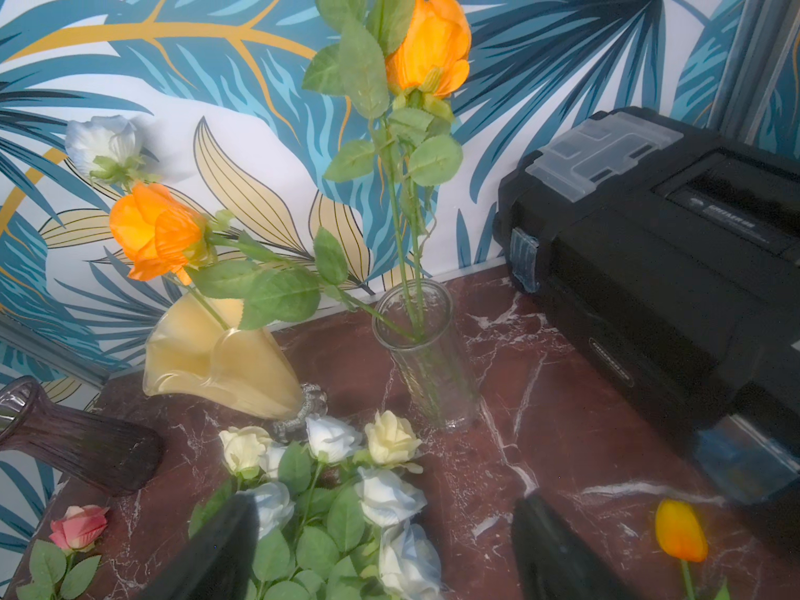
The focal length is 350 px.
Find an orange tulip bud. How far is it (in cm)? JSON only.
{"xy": [682, 540], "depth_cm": 30.7}
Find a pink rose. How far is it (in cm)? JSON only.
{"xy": [81, 527], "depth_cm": 52.1}
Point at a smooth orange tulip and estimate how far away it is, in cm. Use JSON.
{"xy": [427, 64], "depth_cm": 25.3}
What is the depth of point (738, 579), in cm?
30.4
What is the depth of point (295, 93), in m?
0.430
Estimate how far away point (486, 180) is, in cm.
52.2
